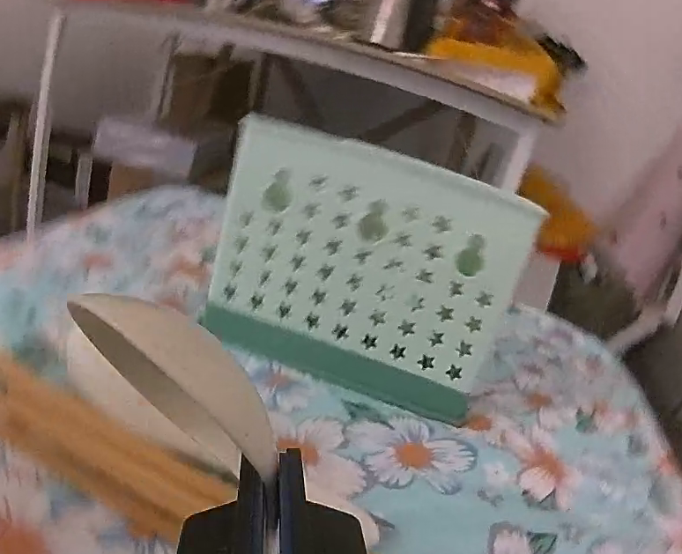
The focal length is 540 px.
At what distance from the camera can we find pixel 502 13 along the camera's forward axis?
5.461 ft

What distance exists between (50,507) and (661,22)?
2.41 metres

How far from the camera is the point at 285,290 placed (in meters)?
0.33

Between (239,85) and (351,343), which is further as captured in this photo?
(239,85)

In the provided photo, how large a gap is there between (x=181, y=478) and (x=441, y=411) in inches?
7.11

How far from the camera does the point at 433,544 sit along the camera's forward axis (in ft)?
0.73

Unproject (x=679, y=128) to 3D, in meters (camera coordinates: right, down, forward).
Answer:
(1.408, -0.645, 1.867)

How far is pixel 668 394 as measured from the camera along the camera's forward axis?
1.71 metres

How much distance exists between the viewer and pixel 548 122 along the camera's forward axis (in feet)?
2.85

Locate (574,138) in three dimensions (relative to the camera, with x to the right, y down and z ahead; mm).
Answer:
(952, -575, 2017)

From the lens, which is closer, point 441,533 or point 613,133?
point 441,533

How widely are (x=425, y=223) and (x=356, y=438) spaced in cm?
12.2

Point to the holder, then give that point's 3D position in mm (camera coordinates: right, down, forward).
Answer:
[369,277], at (17, 0, 313)

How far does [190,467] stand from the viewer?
0.669 feet

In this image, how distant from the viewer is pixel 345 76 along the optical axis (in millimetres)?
1938

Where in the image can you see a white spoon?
(167, 374)

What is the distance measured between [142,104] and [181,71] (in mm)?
672

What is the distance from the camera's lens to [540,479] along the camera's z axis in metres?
0.29

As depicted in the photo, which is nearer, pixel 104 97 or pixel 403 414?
pixel 403 414
